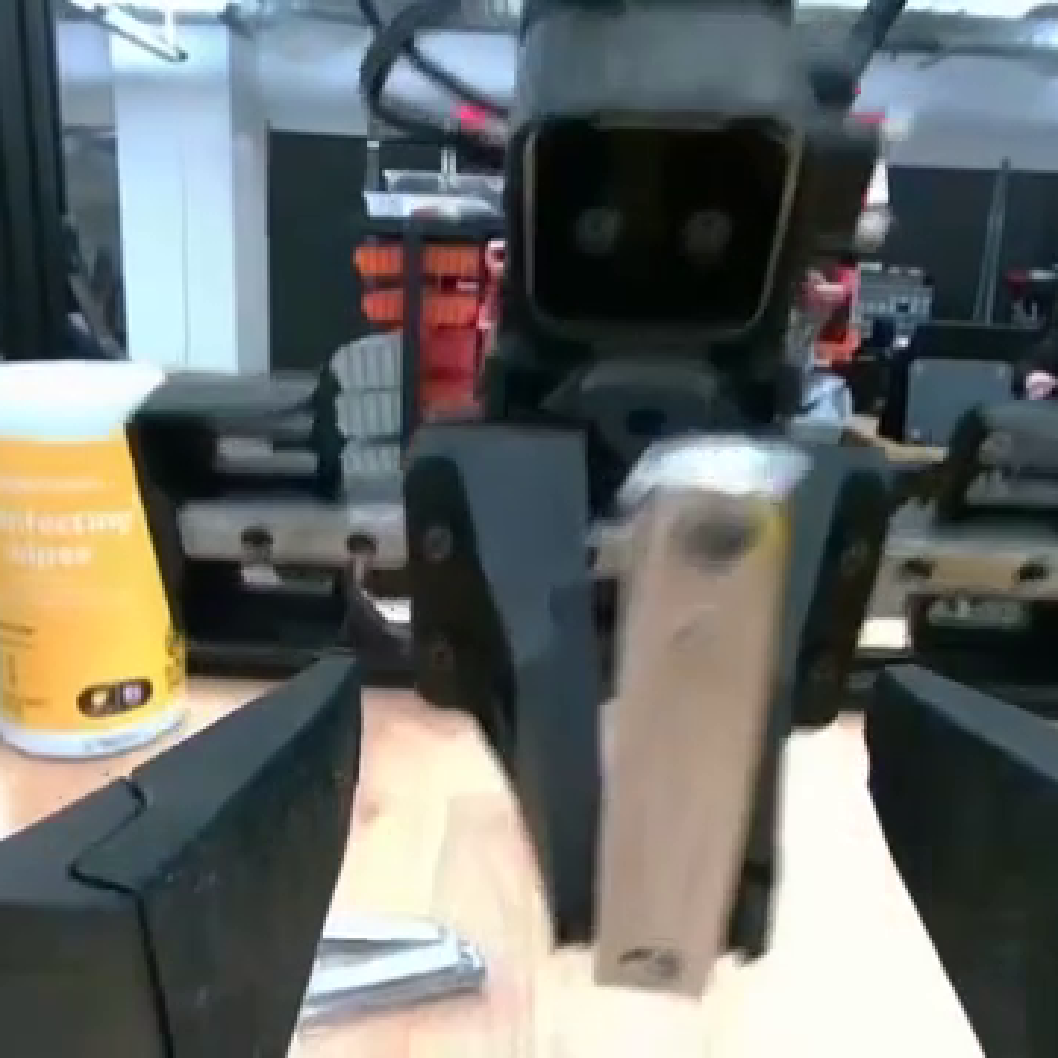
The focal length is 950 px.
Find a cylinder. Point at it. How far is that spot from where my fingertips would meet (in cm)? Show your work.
Where the fingertips would meet: at (606, 695), depth ≈ 10.9 cm
Cylinder: at (72, 559), depth ≈ 50.3 cm
Ahead = object depth − fingertip depth = 50.3 − 10.9 = 39.4 cm
Right of the fingertips ≈ -24.6 cm
Down from the fingertips ≈ -0.4 cm
Straight-line distance = √(ahead² + right² + down²) = √(39.4² + (-24.6)² + (-0.4)²) = 46.5 cm
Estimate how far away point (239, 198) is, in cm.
509.2
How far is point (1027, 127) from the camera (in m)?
4.62
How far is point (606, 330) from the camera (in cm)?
18.4
